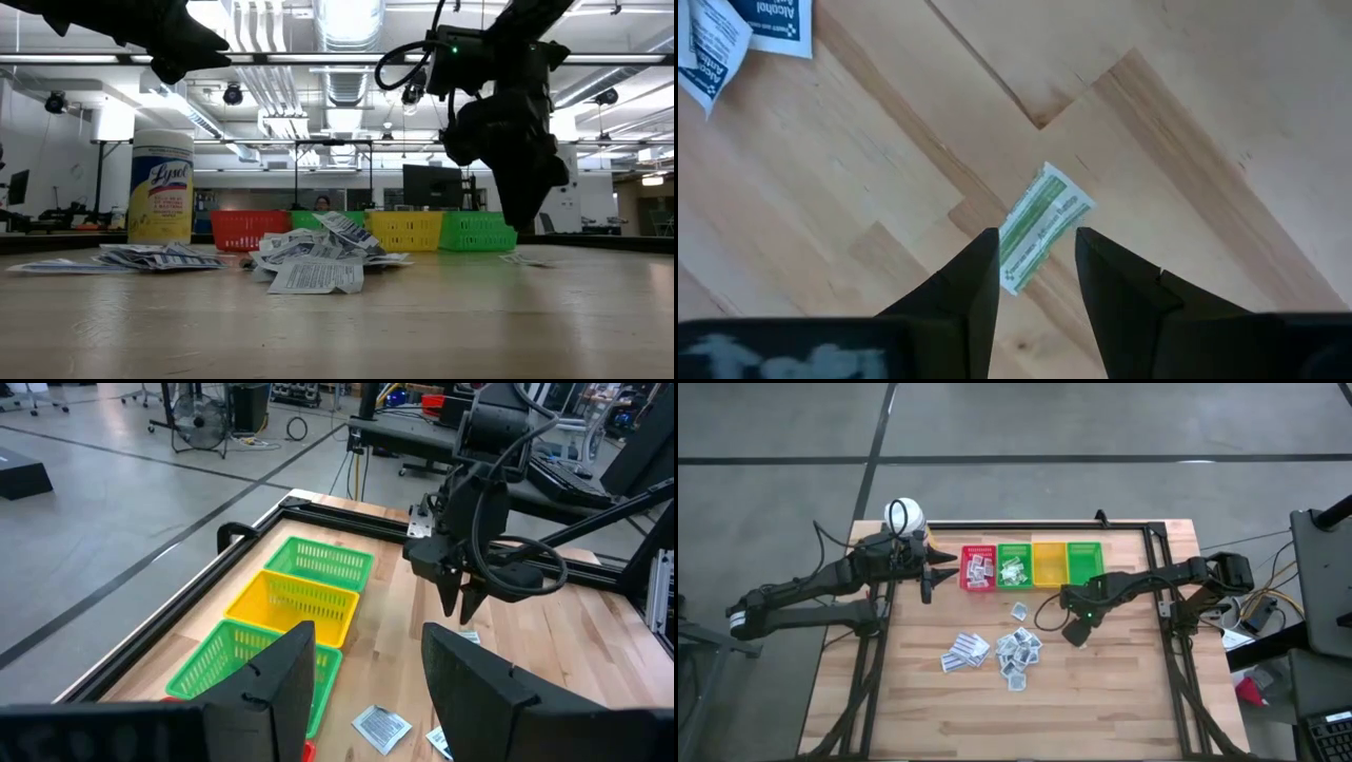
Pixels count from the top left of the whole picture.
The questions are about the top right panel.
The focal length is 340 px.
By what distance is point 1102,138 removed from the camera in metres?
0.13

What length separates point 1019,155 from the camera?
0.14m

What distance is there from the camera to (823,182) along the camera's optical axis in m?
0.16

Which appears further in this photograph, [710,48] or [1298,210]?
[710,48]

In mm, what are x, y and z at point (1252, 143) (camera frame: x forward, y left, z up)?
(116, -81, 16)

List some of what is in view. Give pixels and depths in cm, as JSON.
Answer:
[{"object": "counter", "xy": [1226, 95], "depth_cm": 11.3}]

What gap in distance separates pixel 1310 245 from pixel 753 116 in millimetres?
237

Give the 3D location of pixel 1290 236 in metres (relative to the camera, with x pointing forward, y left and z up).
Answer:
(0.122, -0.100, -0.017)

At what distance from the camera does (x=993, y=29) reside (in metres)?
0.12

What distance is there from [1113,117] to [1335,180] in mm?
76

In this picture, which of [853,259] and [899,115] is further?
[853,259]

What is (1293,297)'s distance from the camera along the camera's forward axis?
0.13 metres

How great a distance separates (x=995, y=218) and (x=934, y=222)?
2.9 cm

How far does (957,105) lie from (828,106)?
0.06m

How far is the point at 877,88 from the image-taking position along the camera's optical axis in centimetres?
14.0

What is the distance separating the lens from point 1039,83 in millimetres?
125

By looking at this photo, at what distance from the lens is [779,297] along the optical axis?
19.7 cm

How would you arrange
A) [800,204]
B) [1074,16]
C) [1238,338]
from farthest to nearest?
[800,204]
[1074,16]
[1238,338]
